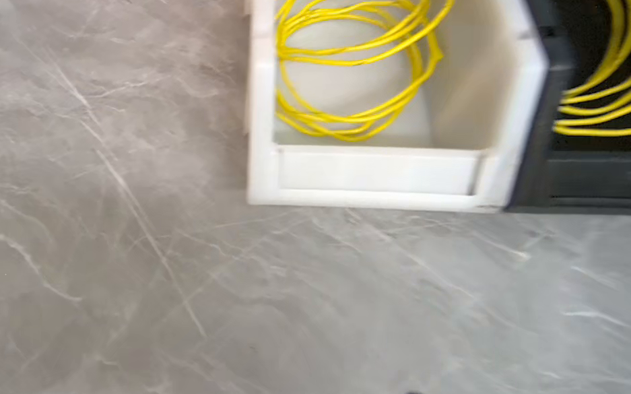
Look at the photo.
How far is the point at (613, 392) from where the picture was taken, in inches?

About 10.2in.

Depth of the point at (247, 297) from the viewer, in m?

I'd say 0.236m.

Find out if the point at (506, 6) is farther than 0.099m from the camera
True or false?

true

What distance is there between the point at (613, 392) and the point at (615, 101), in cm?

Looks like 14.0cm.

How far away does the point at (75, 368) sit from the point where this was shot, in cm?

Depth: 20.3cm.

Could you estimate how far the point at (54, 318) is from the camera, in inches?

Its depth is about 8.2in.

